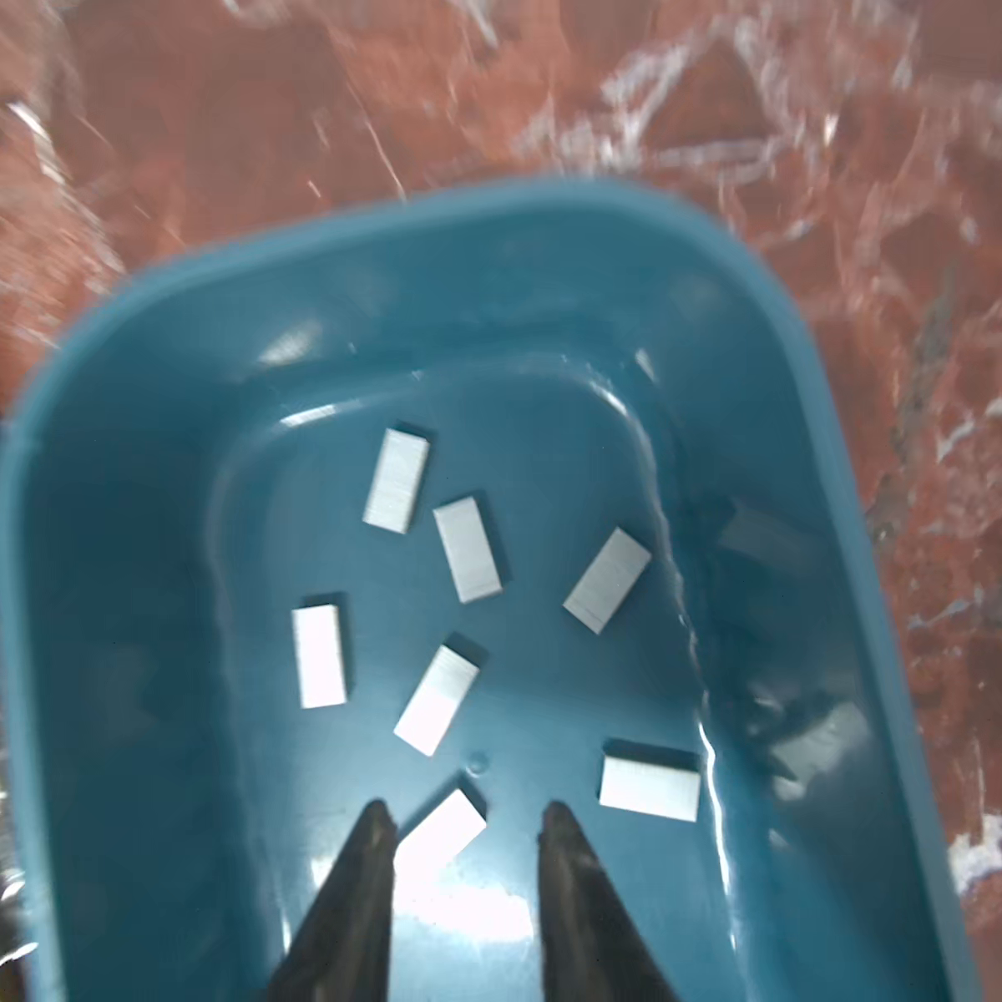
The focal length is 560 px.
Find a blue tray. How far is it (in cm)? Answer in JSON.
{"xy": [549, 321], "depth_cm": 15.1}
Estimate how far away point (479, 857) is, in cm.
16.2
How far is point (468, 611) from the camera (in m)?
0.167
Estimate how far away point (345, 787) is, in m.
0.164
